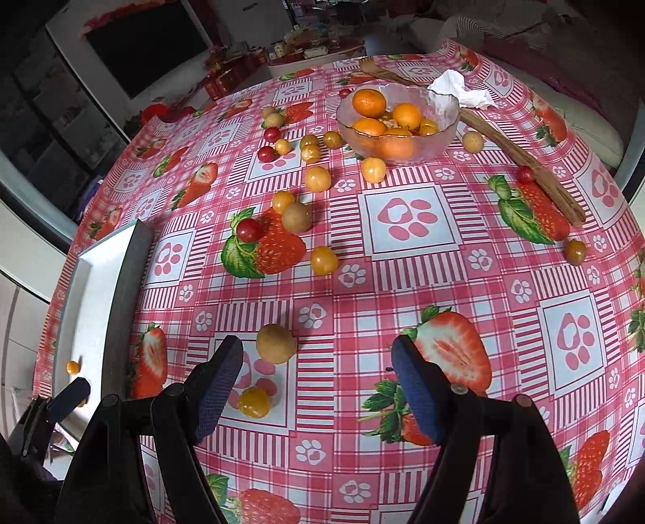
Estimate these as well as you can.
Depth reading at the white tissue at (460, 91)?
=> 208 mm
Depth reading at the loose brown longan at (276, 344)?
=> 148 mm
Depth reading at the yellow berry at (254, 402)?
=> 138 mm
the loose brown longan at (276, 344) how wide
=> 26 mm
